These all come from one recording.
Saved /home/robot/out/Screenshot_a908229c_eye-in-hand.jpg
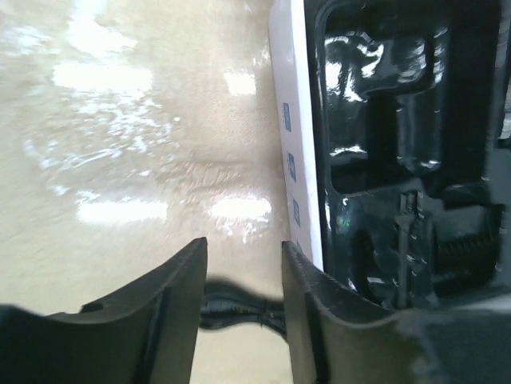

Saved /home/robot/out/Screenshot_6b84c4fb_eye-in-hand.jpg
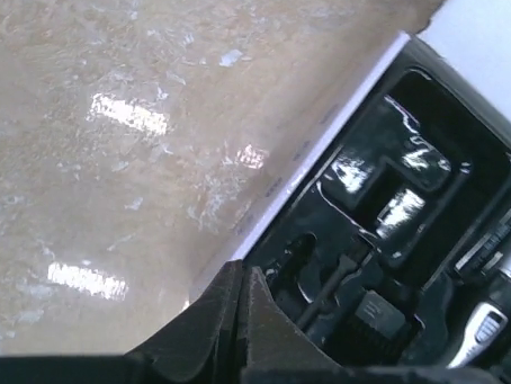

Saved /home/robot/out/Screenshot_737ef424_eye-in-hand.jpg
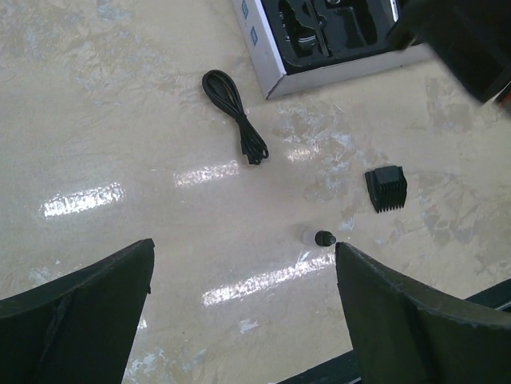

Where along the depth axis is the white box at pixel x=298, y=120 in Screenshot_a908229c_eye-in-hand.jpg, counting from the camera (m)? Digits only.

0.15

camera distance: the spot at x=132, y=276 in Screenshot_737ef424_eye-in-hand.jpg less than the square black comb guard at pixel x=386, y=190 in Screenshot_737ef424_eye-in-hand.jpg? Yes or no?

Yes

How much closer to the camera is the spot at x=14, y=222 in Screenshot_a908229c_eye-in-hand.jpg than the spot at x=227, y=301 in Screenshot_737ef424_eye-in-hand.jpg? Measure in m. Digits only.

0.13

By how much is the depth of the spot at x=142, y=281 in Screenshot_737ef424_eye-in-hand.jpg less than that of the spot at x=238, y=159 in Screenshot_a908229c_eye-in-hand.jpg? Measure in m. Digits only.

0.08

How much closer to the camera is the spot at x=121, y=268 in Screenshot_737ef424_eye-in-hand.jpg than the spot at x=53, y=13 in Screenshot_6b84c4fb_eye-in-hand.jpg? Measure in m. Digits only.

0.17

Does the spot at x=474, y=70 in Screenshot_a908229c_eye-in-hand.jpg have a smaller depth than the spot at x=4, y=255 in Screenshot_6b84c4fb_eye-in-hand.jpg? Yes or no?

Yes

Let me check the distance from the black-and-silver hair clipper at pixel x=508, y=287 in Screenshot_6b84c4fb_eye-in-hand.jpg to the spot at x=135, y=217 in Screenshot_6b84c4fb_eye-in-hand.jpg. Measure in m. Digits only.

0.26

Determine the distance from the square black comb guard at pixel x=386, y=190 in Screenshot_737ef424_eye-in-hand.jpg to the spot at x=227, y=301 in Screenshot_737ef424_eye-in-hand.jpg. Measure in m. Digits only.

0.22

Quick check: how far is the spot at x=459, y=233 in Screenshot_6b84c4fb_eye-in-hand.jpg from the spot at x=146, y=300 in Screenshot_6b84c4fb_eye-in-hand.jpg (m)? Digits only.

0.22

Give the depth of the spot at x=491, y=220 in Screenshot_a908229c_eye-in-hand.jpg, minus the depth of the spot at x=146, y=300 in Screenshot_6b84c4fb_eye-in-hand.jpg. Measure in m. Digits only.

-0.11

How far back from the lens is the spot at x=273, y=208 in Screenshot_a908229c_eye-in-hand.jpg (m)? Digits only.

0.23

